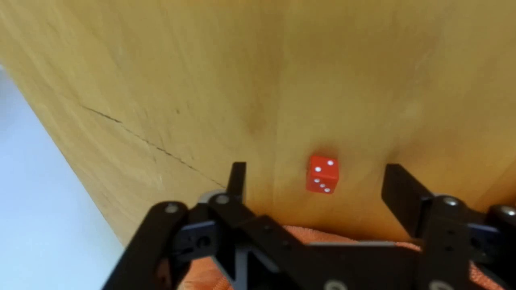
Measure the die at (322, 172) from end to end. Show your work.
Physical size ≈ 2.3 cm
Opposite edges: (320, 192), (325, 156)
Size in pixels = √((325 − 320)² + (192 − 156)²) = 36 px
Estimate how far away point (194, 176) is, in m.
0.198
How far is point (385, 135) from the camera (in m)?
0.155
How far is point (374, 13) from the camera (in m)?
0.113
